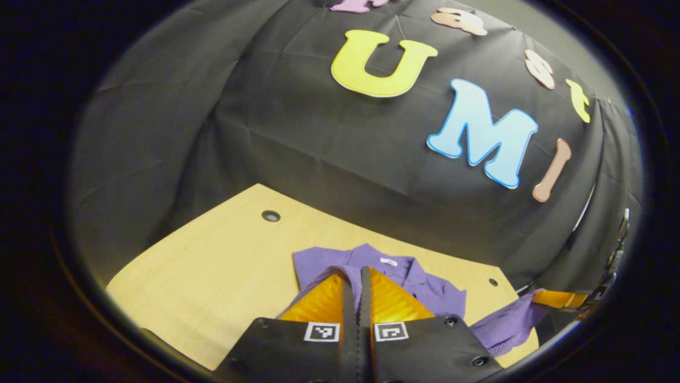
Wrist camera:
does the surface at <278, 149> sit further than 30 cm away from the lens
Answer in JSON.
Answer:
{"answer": true}
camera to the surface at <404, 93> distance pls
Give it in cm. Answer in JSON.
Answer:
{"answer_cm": 50.1}
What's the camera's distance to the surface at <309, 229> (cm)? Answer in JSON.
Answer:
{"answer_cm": 58.3}
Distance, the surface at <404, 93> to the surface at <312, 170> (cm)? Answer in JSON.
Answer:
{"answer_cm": 42.7}
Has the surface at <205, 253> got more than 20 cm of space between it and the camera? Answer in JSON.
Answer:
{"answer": true}
